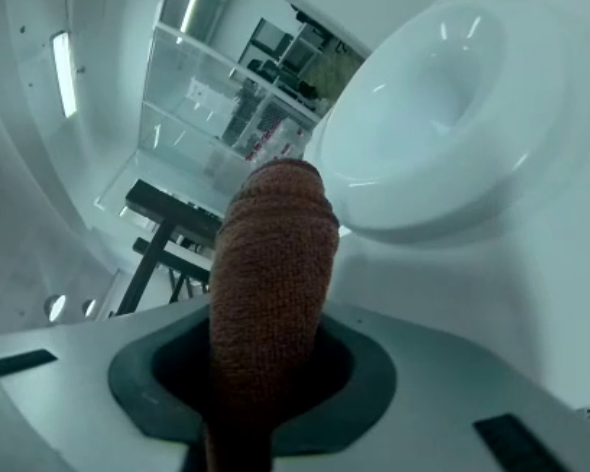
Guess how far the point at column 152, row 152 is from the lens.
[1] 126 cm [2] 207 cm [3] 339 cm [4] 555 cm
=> 3
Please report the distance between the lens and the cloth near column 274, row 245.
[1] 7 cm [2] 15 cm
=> 1
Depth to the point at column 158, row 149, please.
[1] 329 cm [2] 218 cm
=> 1
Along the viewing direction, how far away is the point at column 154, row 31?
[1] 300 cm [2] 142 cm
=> 2
